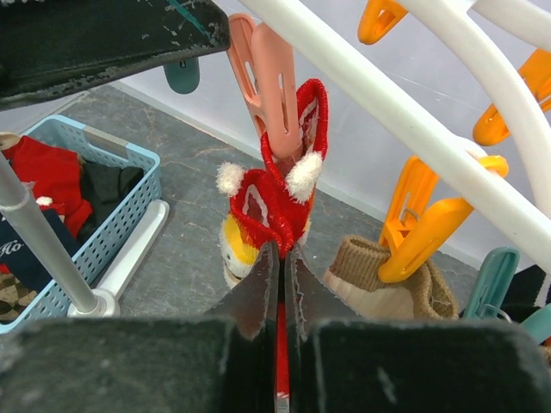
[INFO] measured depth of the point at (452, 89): 45 centimetres
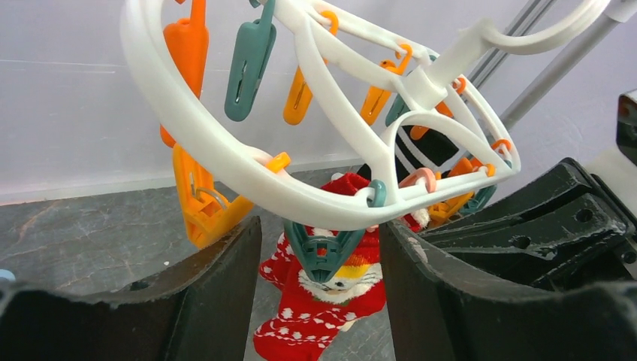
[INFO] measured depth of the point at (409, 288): 10 centimetres
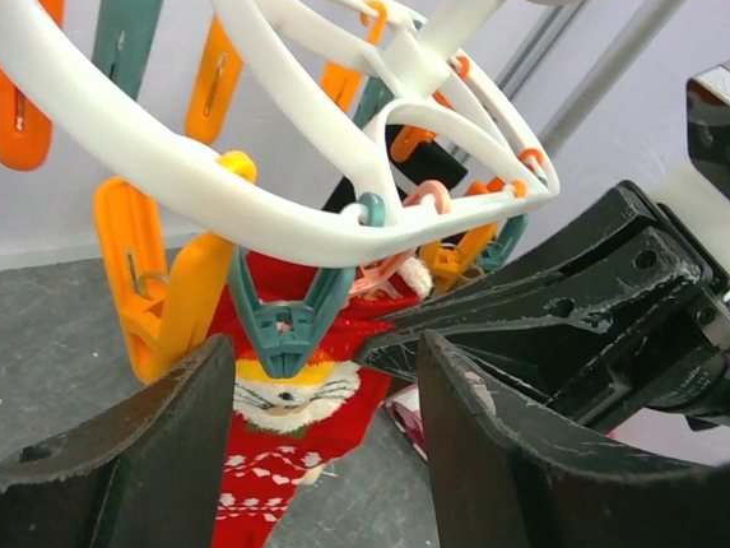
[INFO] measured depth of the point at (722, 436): 67 centimetres
